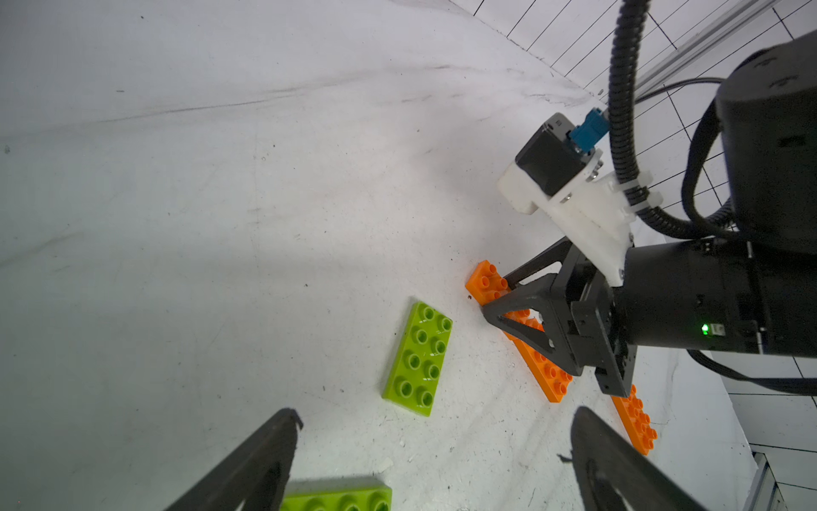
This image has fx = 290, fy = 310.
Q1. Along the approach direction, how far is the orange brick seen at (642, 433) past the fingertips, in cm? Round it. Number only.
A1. 13

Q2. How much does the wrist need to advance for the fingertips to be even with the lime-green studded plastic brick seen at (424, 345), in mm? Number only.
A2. 85

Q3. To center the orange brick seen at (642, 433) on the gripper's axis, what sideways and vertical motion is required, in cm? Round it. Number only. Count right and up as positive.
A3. (23, -21)

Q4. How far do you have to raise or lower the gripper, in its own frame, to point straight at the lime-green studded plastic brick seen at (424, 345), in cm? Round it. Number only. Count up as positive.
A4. -5

